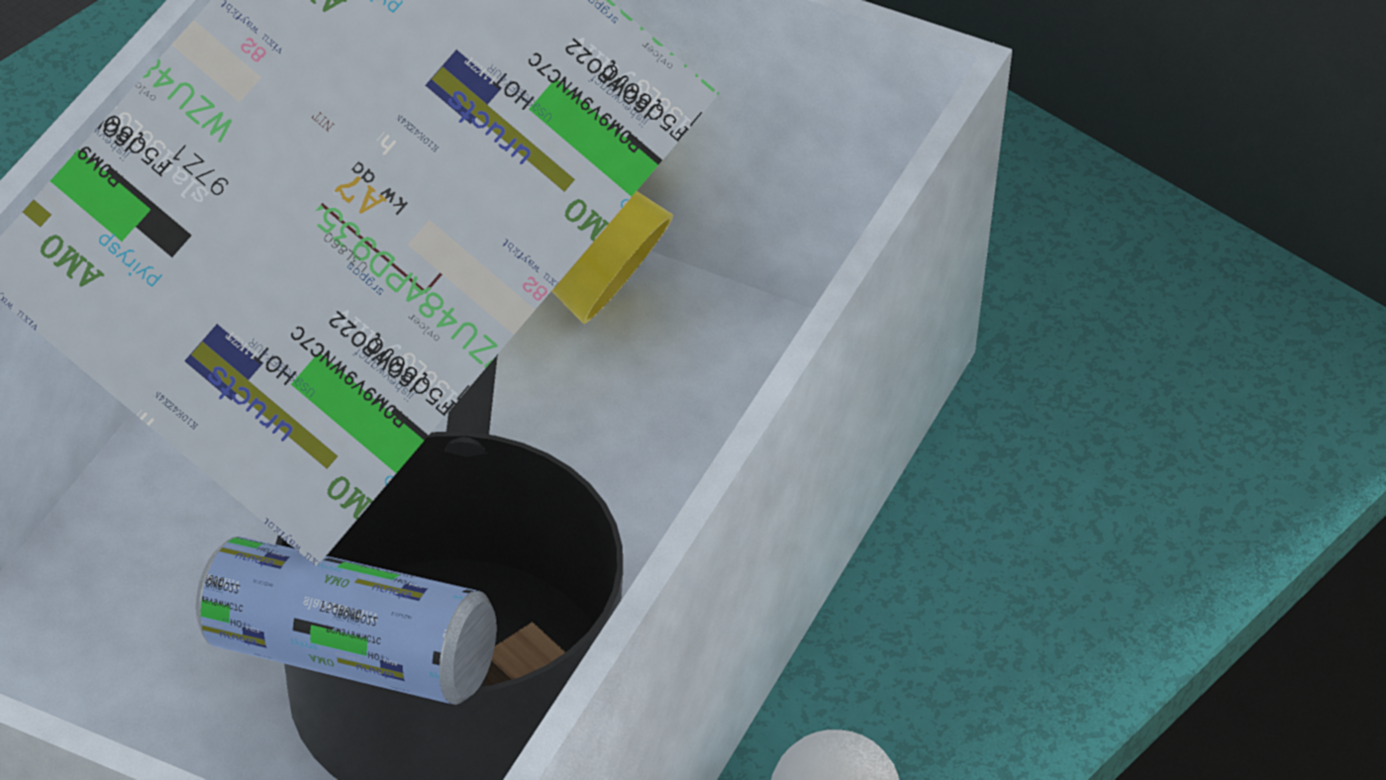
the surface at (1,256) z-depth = 1.65 m.
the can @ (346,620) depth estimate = 1.63 m.
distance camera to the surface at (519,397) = 1.94 m.
